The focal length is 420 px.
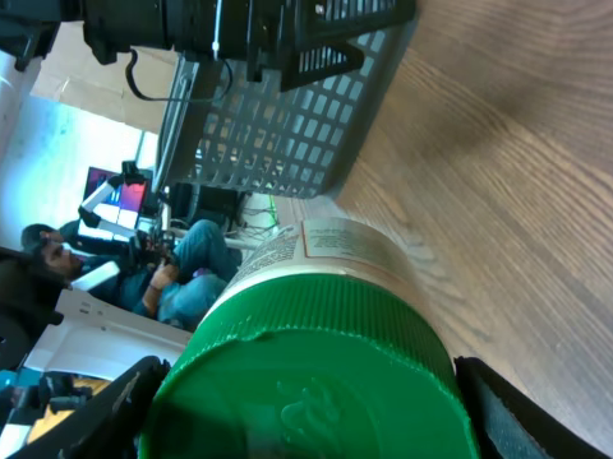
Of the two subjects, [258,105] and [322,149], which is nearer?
[258,105]

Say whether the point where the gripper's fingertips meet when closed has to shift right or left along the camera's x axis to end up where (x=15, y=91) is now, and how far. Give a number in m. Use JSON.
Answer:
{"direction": "left", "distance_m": 0.212}

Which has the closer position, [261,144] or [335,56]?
[335,56]

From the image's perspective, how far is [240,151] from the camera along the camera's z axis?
2.007 ft

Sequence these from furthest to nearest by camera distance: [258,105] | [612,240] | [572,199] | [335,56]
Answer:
[258,105] → [335,56] → [572,199] → [612,240]

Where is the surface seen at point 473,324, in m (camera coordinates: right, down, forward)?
(0.158, 0.090, 0.386)

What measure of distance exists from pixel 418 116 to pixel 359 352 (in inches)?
20.12

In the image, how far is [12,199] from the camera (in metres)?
4.468

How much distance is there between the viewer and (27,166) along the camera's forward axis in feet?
14.549

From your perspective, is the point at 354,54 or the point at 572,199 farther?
the point at 354,54

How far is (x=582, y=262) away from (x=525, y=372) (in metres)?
0.100

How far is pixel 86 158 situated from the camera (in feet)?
14.892

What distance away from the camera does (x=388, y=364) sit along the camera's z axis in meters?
0.073

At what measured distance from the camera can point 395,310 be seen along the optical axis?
0.083 metres

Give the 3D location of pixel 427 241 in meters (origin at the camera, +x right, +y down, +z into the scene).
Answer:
(0.139, 0.014, 0.469)

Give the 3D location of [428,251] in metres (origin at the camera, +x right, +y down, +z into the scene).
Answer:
(0.138, 0.025, 0.463)

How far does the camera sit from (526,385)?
325 mm

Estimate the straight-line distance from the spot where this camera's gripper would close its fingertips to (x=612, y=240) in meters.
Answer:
0.297

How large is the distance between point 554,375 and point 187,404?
12.68 inches

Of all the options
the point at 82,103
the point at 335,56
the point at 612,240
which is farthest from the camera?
the point at 82,103

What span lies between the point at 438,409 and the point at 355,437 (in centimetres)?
1.7

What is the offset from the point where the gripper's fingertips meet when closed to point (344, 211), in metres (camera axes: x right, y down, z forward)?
(0.057, -0.064, 0.564)

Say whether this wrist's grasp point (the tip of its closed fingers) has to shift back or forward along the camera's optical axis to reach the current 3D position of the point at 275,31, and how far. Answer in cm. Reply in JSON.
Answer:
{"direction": "forward", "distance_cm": 17.8}

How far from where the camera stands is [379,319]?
7.8cm

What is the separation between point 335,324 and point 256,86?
537 millimetres

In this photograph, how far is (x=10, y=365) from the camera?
364 mm

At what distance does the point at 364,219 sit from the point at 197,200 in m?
3.960
